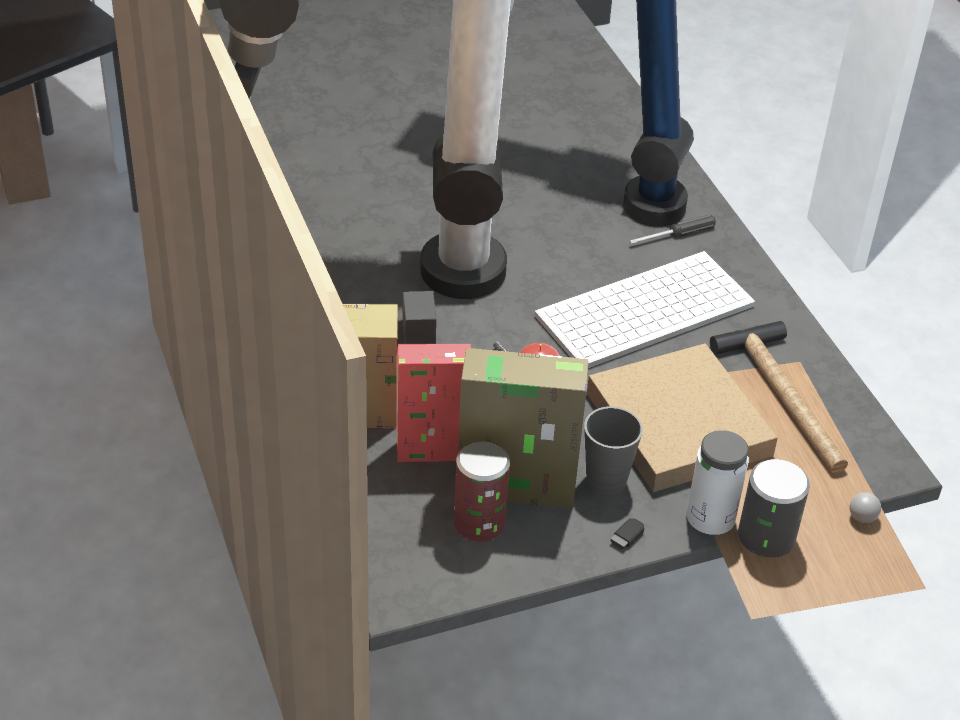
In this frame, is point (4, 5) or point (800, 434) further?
point (4, 5)

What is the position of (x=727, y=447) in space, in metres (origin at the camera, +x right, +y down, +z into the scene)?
(0.306, 0.108, 2.048)

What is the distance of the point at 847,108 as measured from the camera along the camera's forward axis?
3.533 metres

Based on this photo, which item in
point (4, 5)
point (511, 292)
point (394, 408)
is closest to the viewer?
point (394, 408)

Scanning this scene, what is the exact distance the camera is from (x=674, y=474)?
2.165 metres

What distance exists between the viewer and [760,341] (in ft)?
7.746

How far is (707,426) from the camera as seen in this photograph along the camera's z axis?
2215mm

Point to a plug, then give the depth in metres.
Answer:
[628,533], 2.102 metres

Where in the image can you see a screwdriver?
(683, 228)

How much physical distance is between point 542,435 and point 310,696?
23.97 inches

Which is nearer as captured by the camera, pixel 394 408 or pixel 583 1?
pixel 394 408

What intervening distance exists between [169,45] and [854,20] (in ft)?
5.379

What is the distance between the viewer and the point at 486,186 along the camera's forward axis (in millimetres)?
2308

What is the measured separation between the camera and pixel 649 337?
2.373 metres

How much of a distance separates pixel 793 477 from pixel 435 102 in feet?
3.474

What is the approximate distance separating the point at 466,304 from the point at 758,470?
56.6 cm

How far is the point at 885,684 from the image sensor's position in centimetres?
285.7

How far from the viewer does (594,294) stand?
243.3 cm

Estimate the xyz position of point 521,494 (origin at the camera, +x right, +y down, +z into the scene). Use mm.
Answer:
(53, 173, 2137)
